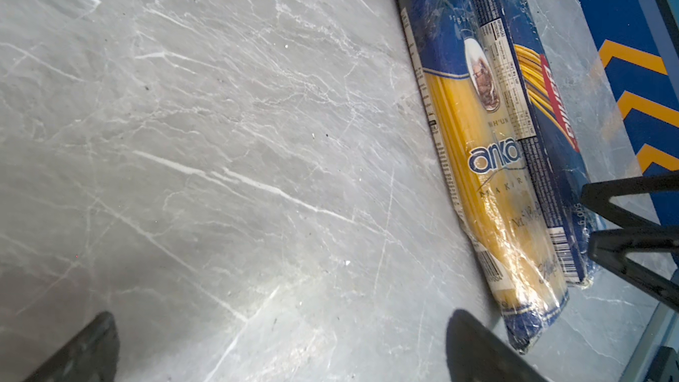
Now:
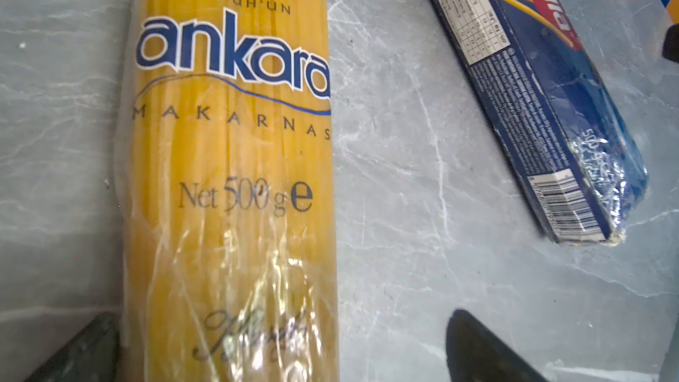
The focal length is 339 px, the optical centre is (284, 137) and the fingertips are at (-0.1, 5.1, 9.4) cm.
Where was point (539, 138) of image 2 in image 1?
[545, 202]
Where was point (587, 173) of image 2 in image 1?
[573, 232]
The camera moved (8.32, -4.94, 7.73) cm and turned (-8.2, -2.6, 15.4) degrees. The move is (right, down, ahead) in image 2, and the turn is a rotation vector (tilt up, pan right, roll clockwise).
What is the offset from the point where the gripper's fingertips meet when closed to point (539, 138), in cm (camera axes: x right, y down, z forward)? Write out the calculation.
Match in image 1: (545, 202)
Lens distortion: small, but non-square pixels can throw off triangulation
Estimated depth ≈ 18.5 cm
Right of the camera = (x - centre x) · depth / focal length = (539 - 284) · 18.5 / 339 = 13.9 cm
Down from the camera = (y - centre y) · depth / focal length = (138 - 137) · 18.5 / 339 = 0.1 cm
From the fingertips = (right, down, depth) - fingertips = (13.9, 0.1, 18.5) - (-0.1, 5.1, 9.4) = (14.0, -5.0, 9.1) cm
Would the fingertips close on that exact spot? no
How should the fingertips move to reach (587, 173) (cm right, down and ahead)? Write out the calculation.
Match in image 1: (573, 232)
Lens distortion: small, but non-square pixels can throw off triangulation
Estimated depth ≈ 17.7 cm
Right of the camera = (x - centre x) · depth / focal length = (587 - 284) · 17.7 / 339 = 15.8 cm
Down from the camera = (y - centre y) · depth / focal length = (173 - 137) · 17.7 / 339 = 1.9 cm
From the fingertips = (right, down, depth) - fingertips = (15.8, 1.9, 17.7) - (-0.1, 5.1, 9.4) = (15.9, -3.2, 8.3) cm
Would the fingertips close on that exact spot? no
